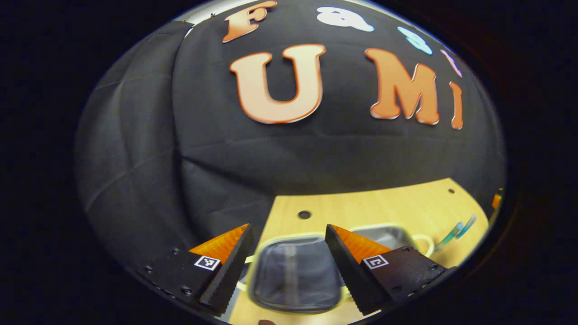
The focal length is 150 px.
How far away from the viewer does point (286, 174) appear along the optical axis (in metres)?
0.567

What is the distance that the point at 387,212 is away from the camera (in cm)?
41.0

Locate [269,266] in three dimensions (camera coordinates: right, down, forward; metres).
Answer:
(-0.044, 0.276, 0.264)

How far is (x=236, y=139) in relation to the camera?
1.697 ft

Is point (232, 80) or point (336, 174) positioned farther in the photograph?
point (336, 174)

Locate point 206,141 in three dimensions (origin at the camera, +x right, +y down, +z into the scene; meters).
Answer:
(-0.336, -0.110, 0.521)

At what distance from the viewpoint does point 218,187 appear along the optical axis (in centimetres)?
61.8

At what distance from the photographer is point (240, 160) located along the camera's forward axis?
1.829 feet

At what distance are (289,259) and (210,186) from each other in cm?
51.4

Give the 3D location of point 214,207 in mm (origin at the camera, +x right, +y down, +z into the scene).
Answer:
(-365, 239, 624)

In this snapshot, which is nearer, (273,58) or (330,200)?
(273,58)

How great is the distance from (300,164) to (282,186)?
5.06 inches

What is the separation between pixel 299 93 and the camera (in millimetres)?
399

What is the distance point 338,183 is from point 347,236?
1.574 feet

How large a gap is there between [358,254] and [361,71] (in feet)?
1.812

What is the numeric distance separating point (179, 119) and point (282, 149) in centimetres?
48.6

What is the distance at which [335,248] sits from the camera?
0.342 feet

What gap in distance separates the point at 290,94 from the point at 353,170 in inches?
15.71

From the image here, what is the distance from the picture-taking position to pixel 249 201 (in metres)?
0.646

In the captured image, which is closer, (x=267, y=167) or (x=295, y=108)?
(x=295, y=108)

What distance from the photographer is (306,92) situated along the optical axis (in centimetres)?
39.8
